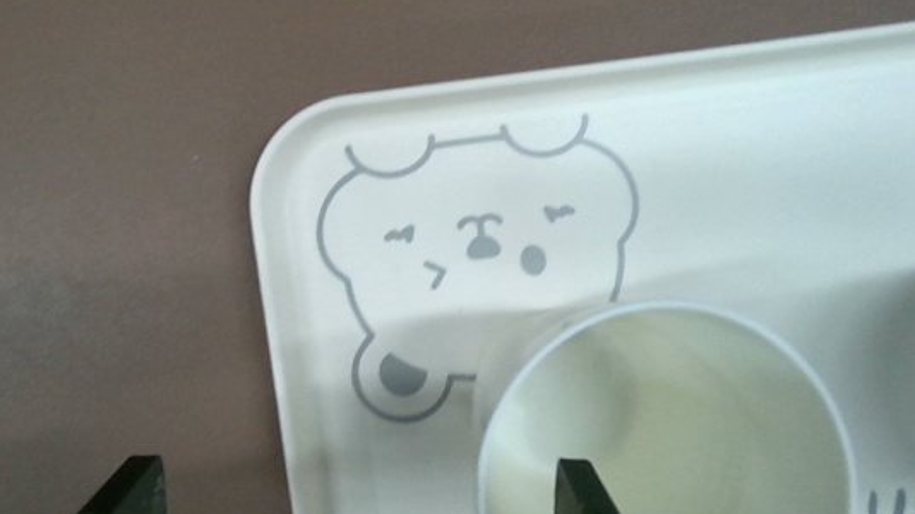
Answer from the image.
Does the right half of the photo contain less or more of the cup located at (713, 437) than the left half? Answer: More.
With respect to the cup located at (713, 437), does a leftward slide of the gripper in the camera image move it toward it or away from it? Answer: Away from it.
